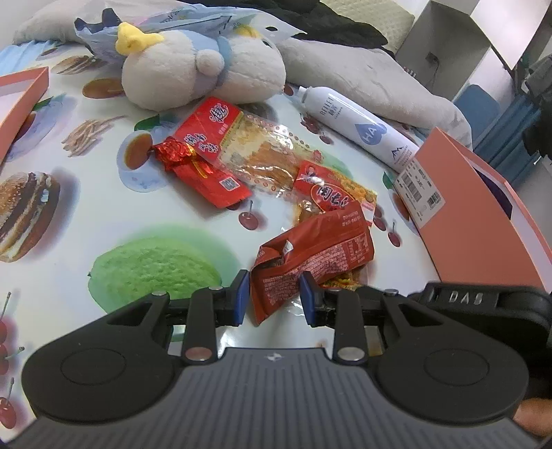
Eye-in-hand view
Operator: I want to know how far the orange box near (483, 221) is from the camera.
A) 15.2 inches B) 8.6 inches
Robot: B
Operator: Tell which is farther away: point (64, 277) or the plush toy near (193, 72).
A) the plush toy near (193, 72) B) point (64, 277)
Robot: A
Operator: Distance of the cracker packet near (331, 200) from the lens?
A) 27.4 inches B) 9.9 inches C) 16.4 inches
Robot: B
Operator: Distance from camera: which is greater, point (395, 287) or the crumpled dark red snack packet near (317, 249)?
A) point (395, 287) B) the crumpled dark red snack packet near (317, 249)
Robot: A
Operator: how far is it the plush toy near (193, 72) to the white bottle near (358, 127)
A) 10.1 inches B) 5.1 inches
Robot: A
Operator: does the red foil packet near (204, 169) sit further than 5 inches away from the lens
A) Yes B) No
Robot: A
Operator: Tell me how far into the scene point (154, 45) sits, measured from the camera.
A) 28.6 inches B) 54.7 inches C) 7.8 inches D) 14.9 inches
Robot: C
